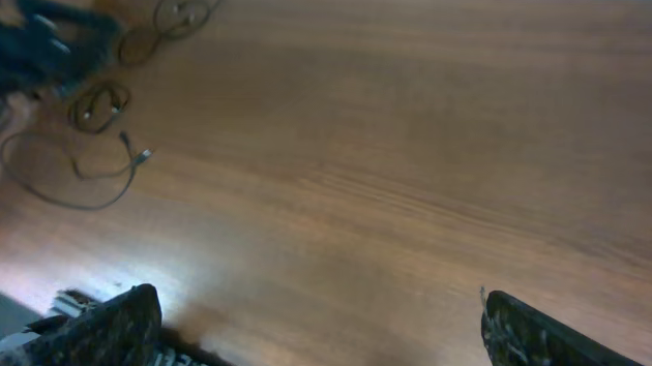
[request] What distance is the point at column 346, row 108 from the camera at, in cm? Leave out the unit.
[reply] 60.5
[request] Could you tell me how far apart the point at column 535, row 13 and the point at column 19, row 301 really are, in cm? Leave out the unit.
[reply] 111.4
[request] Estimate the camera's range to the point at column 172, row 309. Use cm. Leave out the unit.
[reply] 58.0
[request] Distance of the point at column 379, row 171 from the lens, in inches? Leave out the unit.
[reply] 21.8
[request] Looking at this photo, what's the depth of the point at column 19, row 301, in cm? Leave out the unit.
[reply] 67.2
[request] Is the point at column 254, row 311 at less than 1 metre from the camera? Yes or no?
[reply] yes
